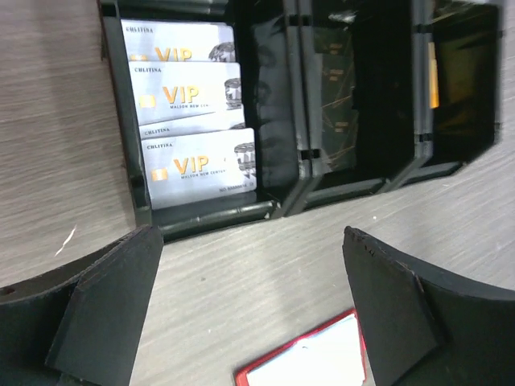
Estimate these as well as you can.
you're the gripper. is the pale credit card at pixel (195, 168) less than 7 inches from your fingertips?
yes
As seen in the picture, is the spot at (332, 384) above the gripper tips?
no
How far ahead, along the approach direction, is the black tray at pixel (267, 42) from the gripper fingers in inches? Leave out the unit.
6.0
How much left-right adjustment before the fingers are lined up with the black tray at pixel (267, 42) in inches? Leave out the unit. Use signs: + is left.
-0.4
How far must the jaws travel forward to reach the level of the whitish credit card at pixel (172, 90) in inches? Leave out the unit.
5.1
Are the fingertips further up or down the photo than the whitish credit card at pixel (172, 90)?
down
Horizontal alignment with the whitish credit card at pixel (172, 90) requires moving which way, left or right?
left
